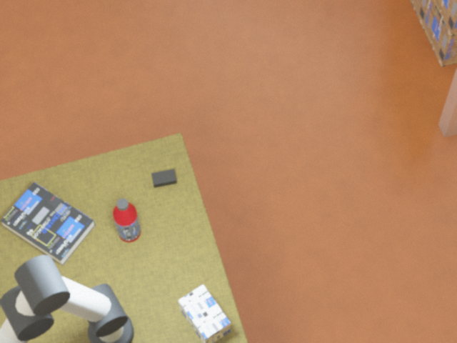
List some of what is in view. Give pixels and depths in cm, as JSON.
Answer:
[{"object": "box", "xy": [163, 178], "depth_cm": 283.2}]

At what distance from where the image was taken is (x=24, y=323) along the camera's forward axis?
2218mm

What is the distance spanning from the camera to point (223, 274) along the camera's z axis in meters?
2.717

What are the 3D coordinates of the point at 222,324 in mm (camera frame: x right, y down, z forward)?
(-15, 388, 2580)

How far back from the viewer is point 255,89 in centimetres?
380.8

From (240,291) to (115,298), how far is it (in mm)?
1013

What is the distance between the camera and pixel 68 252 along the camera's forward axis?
273.4 cm

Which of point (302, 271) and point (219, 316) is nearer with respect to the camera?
point (219, 316)

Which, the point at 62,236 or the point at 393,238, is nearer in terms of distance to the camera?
the point at 62,236

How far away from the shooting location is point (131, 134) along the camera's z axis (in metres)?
3.728

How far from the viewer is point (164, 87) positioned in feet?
12.534

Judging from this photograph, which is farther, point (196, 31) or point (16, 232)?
point (196, 31)

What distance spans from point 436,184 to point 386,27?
69.7 cm

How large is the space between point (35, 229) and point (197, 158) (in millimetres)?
1029

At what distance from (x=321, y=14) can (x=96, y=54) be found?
88.9 centimetres

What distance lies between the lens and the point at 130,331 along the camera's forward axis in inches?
102.80

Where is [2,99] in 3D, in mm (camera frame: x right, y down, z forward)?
(-850, -270, 3809)

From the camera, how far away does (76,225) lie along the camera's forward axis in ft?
9.051
